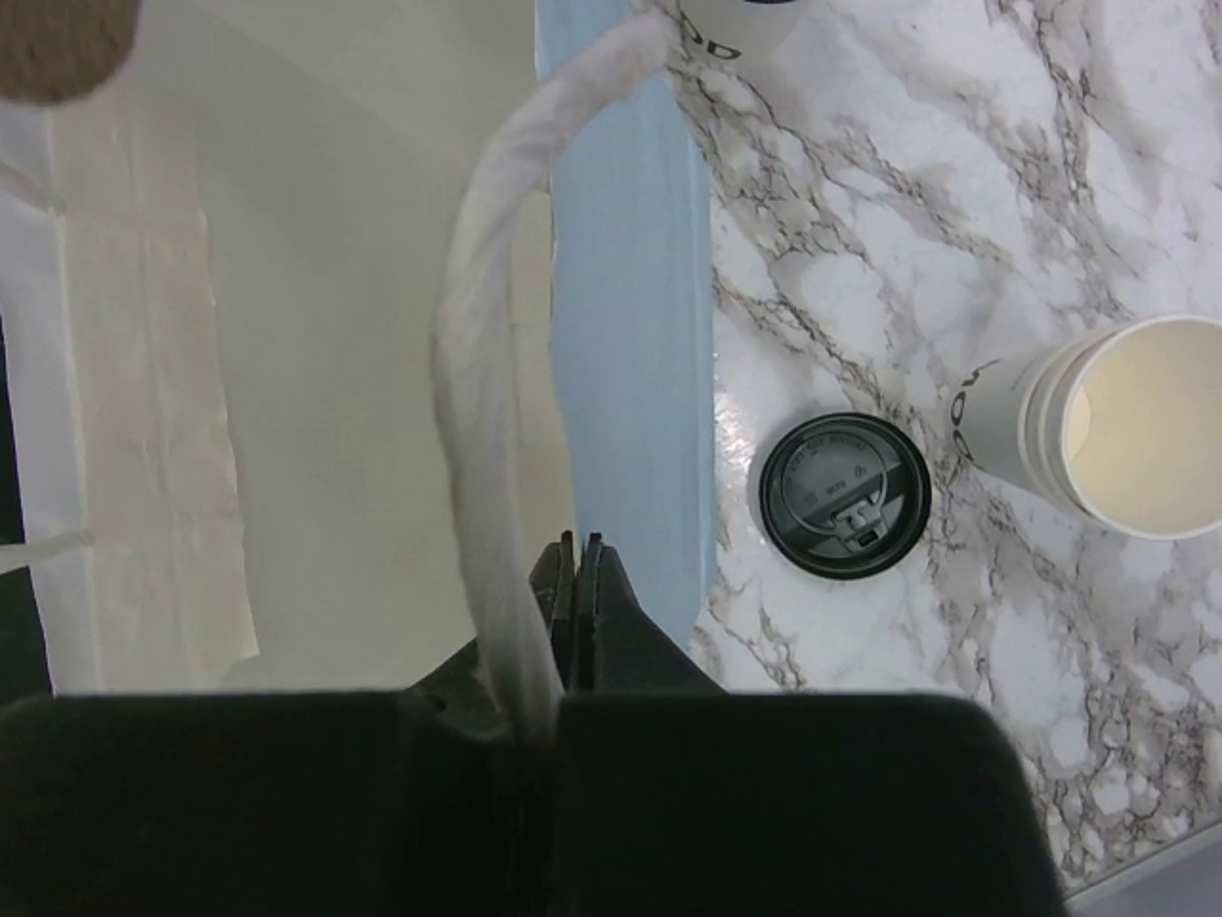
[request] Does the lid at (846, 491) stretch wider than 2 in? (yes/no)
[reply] Yes
